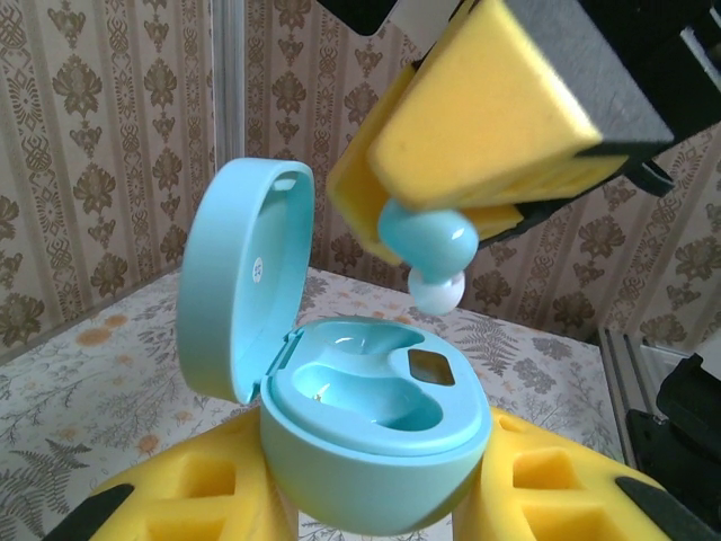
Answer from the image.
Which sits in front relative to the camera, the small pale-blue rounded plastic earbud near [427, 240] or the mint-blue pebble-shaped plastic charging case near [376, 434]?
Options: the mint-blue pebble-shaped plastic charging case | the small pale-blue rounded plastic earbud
the mint-blue pebble-shaped plastic charging case
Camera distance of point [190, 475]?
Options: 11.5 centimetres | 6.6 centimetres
6.6 centimetres
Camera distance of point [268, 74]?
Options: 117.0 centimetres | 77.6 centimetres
77.6 centimetres
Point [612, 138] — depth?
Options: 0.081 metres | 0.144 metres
0.081 metres
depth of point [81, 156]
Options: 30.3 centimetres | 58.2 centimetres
58.2 centimetres
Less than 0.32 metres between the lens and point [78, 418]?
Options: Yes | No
No
